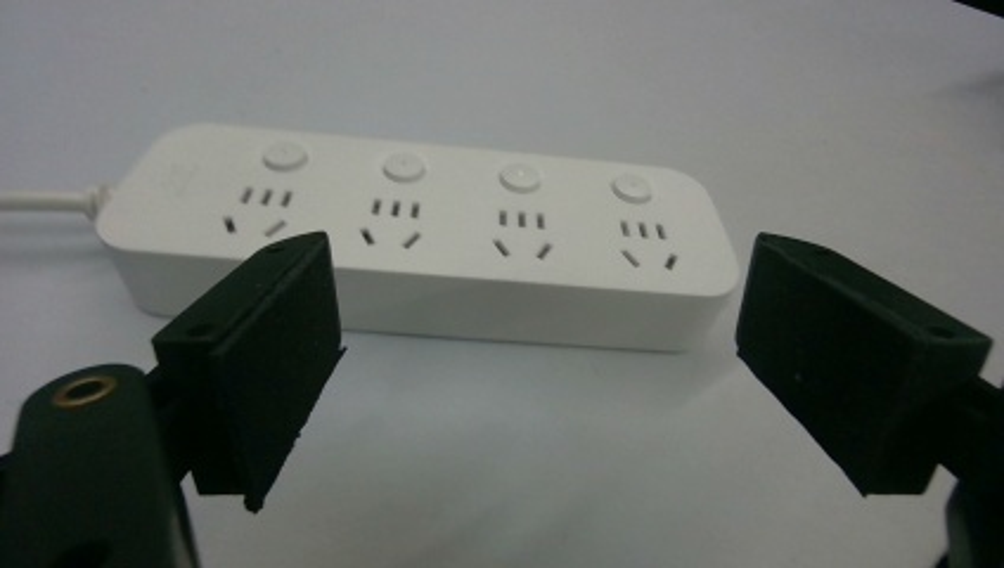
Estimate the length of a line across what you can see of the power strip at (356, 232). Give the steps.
Actual size ~ 20.2 cm
Edge pixels: (101, 212), (736, 263)
Apparent size = sqrt((736 - 101)**2 + (263 - 212)**2) = 637 px
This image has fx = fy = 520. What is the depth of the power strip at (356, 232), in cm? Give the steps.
Depth = focal length * actual size / apparent size = 520 * 20.2 / 637 = 16.5 cm
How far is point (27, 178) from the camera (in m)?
0.207
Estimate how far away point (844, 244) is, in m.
0.236
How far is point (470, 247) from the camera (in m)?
0.164
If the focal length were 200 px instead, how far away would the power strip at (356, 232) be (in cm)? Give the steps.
Depth = focal length * actual size / apparent size = 200 * 20.2 / 637 = 6.3 cm
